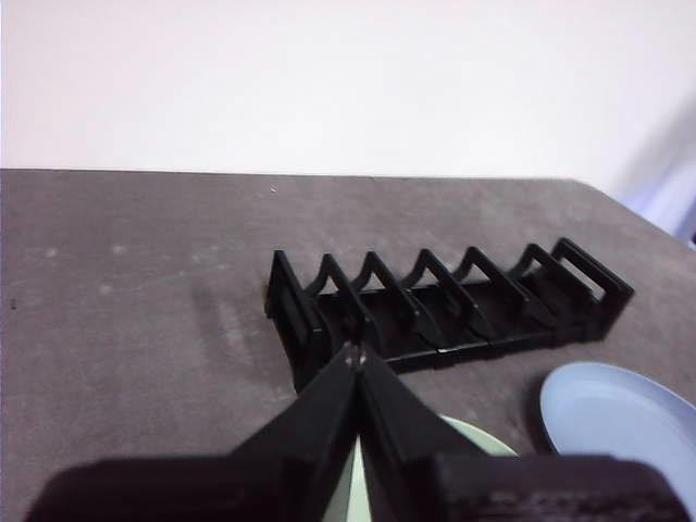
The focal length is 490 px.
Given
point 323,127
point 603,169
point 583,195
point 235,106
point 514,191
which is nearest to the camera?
point 235,106

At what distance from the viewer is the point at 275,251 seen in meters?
0.476

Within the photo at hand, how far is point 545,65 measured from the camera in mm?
889

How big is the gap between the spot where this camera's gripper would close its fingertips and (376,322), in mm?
377

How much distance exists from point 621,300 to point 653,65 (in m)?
0.689

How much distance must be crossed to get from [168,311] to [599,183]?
3.441 feet

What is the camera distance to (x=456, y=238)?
0.743 metres

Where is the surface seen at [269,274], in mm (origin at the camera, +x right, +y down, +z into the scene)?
(-100, 15, 564)

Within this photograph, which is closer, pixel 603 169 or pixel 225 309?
pixel 225 309

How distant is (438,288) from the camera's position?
1.857 ft

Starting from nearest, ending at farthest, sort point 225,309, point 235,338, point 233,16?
point 235,338
point 225,309
point 233,16

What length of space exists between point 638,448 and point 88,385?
0.491 meters

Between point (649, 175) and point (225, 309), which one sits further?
point (649, 175)

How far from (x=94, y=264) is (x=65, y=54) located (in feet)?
0.862

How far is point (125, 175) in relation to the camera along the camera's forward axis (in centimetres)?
66.9

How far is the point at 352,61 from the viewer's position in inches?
28.73

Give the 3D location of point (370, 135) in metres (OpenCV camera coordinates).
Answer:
(0.023, -0.210, 0.818)

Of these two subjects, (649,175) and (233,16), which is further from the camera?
(649,175)

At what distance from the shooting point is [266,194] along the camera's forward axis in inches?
28.34

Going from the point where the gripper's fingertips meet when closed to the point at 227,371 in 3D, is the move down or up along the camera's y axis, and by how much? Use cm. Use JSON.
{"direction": "down", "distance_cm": 7.0}

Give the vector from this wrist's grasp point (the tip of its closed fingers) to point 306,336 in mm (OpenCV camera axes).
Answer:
(-42, 36, 278)

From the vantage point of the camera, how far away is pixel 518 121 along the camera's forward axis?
37.08 inches

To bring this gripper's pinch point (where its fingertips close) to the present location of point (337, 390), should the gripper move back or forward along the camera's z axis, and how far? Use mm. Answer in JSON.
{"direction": "back", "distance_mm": 31}

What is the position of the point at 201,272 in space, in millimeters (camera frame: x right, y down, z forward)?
(-169, 12, 539)

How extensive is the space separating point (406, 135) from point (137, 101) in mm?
424

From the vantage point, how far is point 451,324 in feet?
1.695

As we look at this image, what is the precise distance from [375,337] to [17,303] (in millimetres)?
324
